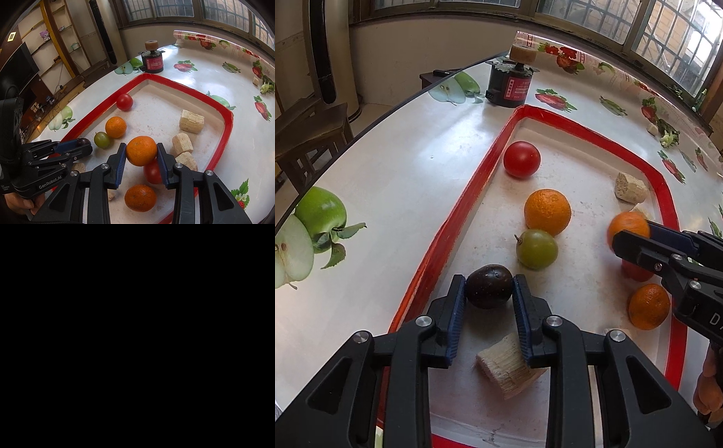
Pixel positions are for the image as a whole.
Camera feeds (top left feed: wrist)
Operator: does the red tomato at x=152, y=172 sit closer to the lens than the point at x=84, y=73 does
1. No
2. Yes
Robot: 2.
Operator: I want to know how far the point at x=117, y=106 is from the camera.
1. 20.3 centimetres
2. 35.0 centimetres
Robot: 1.
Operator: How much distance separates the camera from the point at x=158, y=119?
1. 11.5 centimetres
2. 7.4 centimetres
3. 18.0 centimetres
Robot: 3.
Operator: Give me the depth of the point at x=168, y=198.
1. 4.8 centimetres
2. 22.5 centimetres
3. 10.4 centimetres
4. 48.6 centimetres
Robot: 3.
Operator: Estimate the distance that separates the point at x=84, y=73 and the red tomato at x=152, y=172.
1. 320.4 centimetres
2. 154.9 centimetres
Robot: 2.
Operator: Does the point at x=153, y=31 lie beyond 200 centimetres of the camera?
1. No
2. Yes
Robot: 1.
